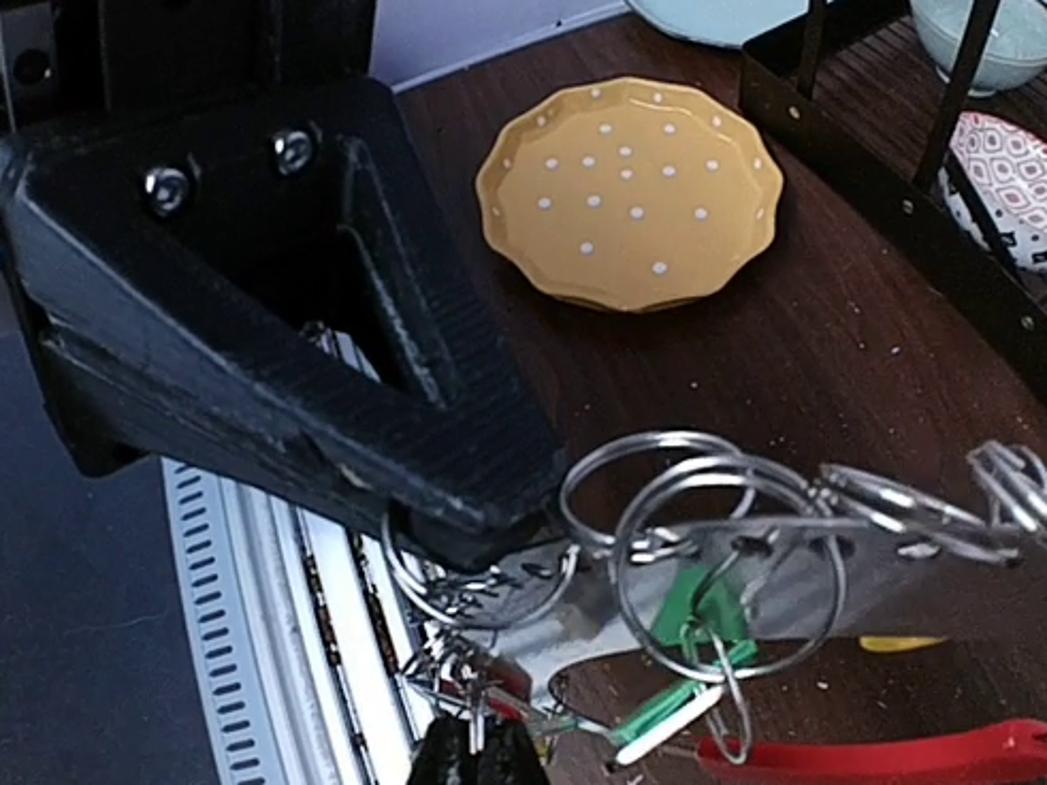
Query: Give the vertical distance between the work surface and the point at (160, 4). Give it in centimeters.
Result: about 32.2 centimeters
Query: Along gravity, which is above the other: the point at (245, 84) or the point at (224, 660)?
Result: the point at (245, 84)
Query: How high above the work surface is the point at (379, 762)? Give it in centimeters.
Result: about 0.0 centimeters
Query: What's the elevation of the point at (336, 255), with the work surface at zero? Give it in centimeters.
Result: about 27.6 centimeters
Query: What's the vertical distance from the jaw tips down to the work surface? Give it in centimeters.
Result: about 26.1 centimeters
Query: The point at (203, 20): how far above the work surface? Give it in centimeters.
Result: about 31.5 centimeters
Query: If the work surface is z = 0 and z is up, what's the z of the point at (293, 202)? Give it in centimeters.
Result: about 29.2 centimeters
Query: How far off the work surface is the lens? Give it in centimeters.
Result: about 36.6 centimeters
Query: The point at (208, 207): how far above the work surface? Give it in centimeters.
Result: about 30.1 centimeters
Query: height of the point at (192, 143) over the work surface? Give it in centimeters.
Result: about 30.8 centimeters
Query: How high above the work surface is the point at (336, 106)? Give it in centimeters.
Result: about 29.6 centimeters
